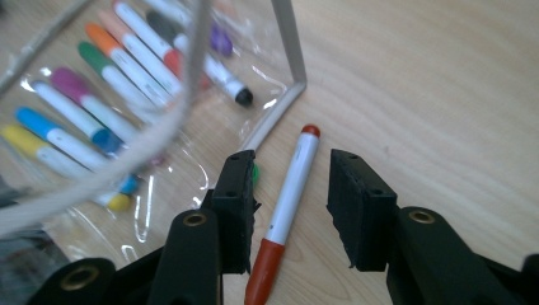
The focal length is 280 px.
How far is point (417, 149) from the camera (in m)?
0.206
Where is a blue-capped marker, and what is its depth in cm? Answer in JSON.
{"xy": [47, 130], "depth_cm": 22.9}
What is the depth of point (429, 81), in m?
0.219
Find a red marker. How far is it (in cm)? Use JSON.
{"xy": [272, 245], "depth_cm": 18.7}
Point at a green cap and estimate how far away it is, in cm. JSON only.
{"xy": [90, 54], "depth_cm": 24.5}
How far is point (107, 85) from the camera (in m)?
0.251
